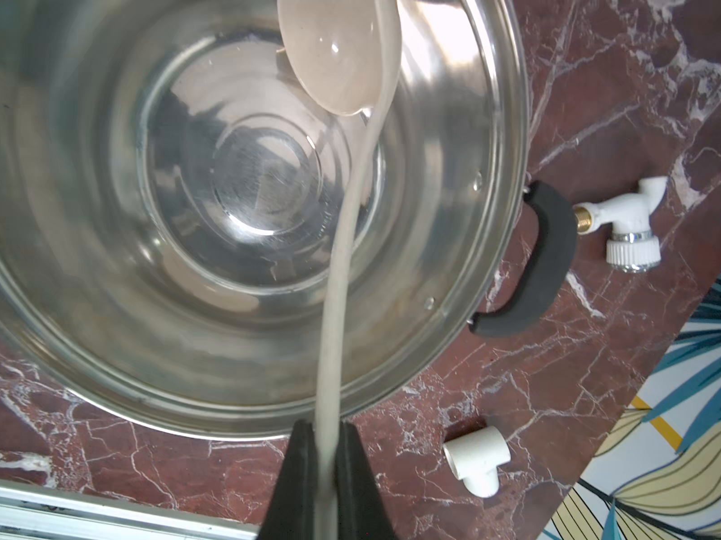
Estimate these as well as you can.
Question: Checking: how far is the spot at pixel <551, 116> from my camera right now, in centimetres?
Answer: 29.6

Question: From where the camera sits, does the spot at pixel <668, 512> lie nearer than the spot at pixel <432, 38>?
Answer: nope

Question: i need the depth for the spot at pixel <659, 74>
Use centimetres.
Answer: 31.5

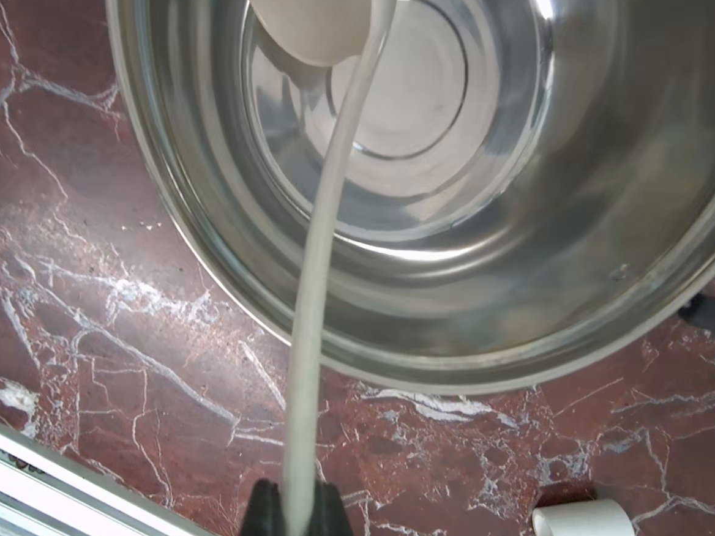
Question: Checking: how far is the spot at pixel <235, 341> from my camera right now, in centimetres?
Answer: 27.7

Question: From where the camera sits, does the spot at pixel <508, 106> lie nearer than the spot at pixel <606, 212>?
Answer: nope

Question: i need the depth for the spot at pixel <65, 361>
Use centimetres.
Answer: 25.5

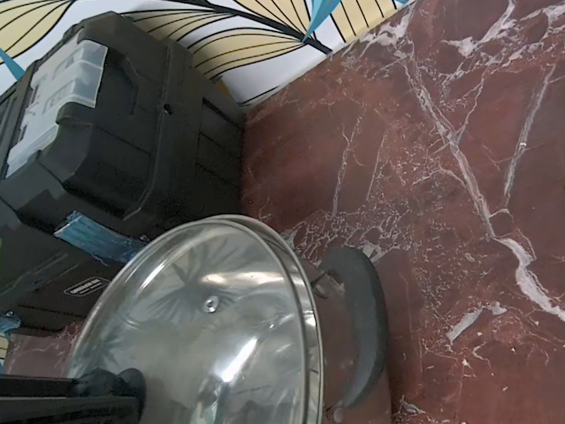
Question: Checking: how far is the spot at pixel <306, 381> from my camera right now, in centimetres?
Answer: 25.0

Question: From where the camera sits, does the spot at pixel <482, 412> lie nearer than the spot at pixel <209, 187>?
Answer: yep

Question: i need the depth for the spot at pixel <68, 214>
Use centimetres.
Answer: 49.7

